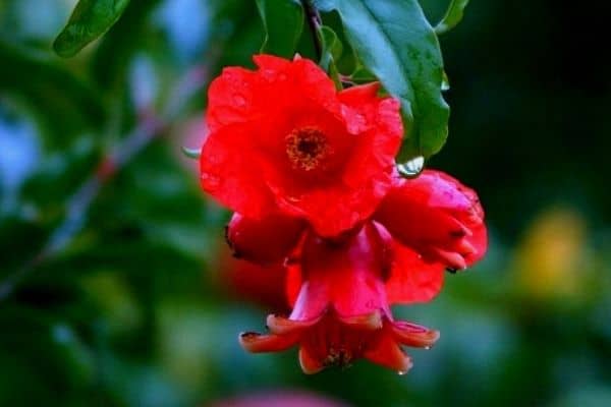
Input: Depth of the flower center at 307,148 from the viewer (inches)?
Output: It's 22.7 in away.
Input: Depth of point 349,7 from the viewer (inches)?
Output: It's 22.0 in away.
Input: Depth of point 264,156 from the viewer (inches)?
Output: It's 22.5 in away.
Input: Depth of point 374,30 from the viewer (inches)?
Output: It's 21.8 in away.
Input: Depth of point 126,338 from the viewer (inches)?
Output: It's 33.3 in away.
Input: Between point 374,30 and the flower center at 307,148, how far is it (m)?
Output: Around 0.040 m, point to point.
